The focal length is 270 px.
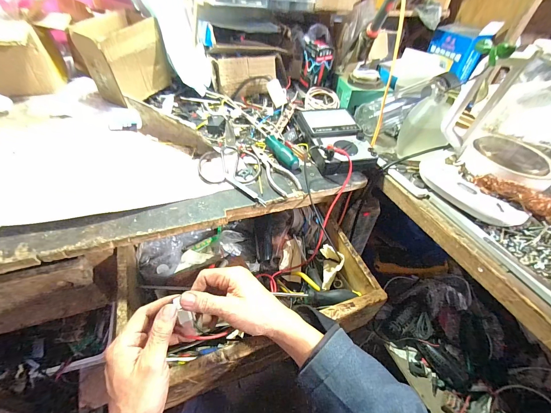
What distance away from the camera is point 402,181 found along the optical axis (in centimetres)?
48.2

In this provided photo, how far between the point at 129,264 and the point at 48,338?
1.800ft

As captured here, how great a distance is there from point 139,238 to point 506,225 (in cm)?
52.4

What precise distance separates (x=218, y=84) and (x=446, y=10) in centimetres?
72.1

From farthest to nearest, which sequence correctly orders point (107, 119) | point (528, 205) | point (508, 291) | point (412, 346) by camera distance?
point (412, 346) > point (107, 119) > point (528, 205) > point (508, 291)

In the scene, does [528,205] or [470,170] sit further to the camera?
[470,170]

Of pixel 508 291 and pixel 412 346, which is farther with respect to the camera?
pixel 412 346

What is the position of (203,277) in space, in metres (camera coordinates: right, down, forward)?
(-0.096, 0.094, 0.356)

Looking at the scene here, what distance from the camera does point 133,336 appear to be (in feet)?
0.970

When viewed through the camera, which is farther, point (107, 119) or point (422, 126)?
point (107, 119)

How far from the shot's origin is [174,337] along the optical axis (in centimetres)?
34.7

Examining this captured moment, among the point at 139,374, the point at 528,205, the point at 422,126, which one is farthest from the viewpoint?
the point at 422,126

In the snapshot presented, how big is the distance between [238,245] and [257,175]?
16.7cm

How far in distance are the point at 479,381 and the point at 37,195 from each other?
0.914m

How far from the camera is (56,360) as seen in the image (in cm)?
74.5

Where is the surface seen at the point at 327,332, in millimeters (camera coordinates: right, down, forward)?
(67, 162, 344)

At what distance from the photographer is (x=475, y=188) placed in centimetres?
42.2

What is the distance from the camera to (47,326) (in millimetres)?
731

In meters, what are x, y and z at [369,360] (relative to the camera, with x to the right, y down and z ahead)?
(0.116, 0.190, 0.330)

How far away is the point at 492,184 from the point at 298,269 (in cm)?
35.1

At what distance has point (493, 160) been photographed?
0.443 meters

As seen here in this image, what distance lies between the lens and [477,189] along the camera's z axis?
42.0 centimetres

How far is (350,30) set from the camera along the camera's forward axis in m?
0.706
